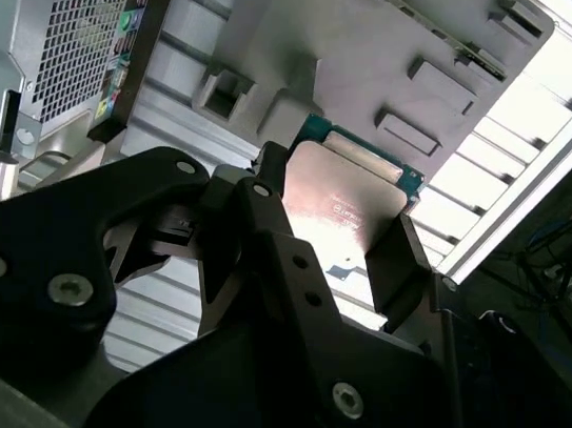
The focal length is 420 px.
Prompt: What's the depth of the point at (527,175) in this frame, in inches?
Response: around 14.7 inches

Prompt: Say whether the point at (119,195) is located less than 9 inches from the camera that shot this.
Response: yes

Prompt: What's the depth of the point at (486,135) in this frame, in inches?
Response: around 14.1 inches

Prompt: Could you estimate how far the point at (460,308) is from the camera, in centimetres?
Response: around 11.0 centimetres

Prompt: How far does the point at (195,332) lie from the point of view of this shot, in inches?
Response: around 20.0 inches

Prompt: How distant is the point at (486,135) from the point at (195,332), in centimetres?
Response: around 38.7 centimetres

